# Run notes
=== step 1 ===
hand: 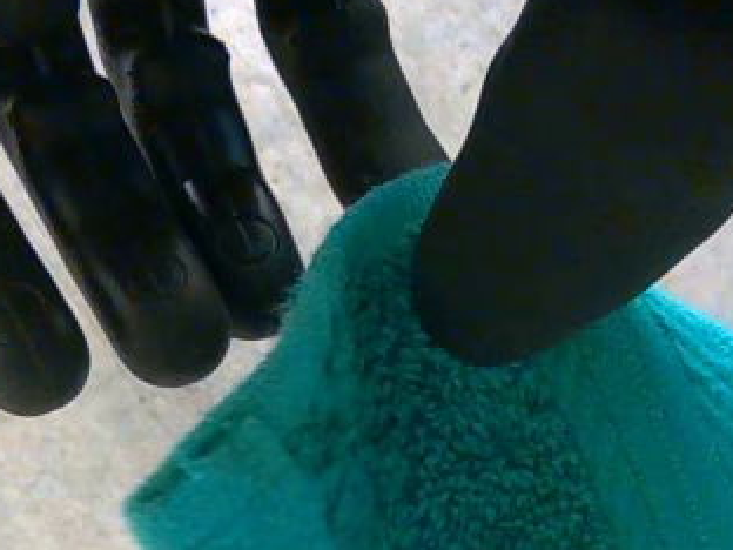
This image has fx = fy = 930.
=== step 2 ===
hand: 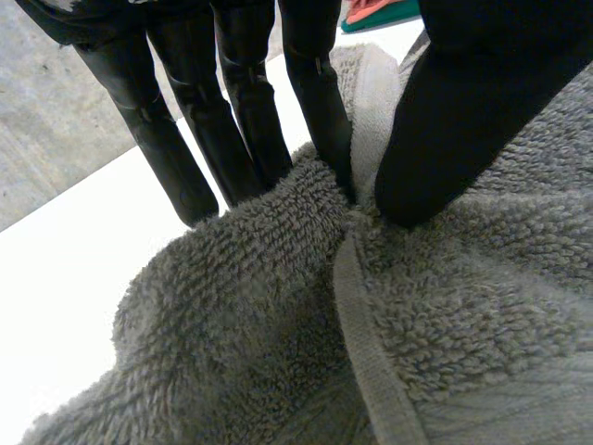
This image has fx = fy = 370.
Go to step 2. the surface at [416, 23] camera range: 483 mm
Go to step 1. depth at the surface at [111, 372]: 709 mm
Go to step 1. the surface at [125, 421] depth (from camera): 705 mm
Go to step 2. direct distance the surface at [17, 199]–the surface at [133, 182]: 227 mm
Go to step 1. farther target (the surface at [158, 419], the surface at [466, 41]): The surface at [466, 41]
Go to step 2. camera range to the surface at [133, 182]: 405 mm
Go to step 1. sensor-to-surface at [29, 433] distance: 676 mm
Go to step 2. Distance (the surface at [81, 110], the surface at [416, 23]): 499 mm
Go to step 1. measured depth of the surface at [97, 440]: 693 mm
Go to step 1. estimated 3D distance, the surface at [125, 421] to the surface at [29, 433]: 74 mm
